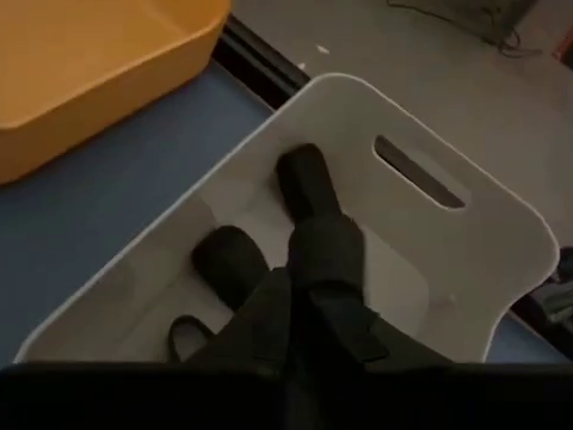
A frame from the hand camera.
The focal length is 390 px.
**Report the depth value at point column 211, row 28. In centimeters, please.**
22.1 centimeters.

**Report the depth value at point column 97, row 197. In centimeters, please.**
20.4 centimeters.

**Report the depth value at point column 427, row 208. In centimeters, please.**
21.9 centimeters.

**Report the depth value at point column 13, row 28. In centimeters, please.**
23.2 centimeters.

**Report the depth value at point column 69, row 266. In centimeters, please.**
18.3 centimeters.

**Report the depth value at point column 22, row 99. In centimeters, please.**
21.2 centimeters.

